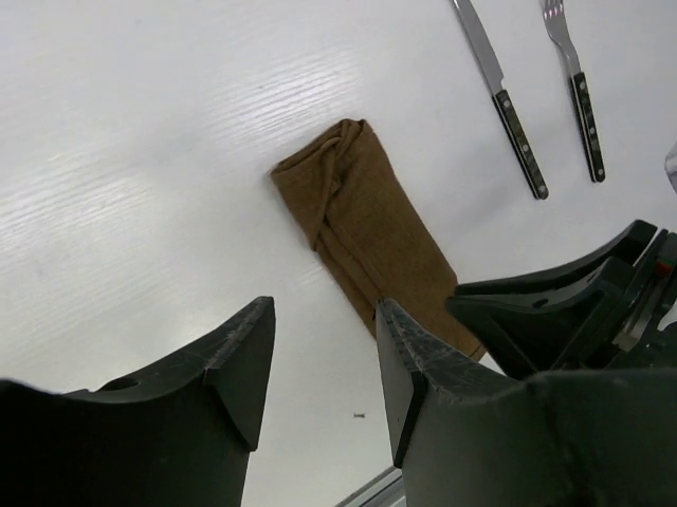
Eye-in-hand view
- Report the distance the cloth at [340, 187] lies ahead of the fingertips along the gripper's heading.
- 15.9 cm
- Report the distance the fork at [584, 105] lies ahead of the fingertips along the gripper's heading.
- 29.2 cm
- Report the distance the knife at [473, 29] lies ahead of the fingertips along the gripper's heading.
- 29.4 cm
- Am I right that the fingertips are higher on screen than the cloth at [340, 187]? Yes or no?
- no
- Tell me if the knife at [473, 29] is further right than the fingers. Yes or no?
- yes
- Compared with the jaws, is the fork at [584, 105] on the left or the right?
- right
